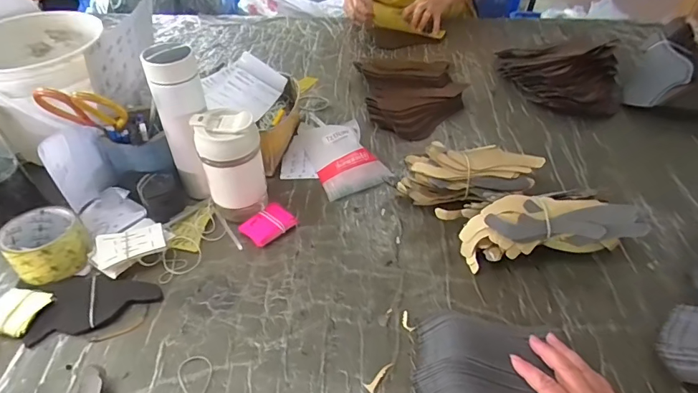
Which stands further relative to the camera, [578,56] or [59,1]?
[59,1]

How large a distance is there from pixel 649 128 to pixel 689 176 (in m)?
0.142

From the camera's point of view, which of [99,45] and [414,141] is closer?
[99,45]

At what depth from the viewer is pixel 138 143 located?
0.614m

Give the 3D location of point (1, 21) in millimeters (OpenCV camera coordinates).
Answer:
(-546, -275, 684)

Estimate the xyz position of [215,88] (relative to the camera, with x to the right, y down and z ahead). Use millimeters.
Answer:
(-229, -185, 746)

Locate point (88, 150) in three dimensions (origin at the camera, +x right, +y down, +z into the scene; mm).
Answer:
(-378, -66, 630)

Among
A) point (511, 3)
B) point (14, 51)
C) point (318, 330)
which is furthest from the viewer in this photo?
point (511, 3)

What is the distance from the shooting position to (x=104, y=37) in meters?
0.642

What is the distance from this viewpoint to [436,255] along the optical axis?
1.973ft

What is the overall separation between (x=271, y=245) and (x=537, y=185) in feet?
1.436

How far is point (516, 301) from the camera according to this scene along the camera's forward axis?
0.540 meters

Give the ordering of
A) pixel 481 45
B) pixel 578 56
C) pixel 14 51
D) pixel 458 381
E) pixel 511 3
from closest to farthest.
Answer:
pixel 458 381 → pixel 14 51 → pixel 578 56 → pixel 481 45 → pixel 511 3

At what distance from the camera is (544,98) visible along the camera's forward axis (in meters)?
0.861

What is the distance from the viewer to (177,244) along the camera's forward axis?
60.6 centimetres

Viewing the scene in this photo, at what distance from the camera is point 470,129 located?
827mm

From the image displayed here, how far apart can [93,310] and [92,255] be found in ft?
0.288

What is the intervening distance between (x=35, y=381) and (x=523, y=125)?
2.747 ft

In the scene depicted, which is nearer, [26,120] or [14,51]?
[26,120]

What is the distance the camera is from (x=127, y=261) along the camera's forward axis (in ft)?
1.831

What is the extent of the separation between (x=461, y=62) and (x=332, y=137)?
47.3 centimetres

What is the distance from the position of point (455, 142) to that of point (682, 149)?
1.270ft

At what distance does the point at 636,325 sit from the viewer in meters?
0.509
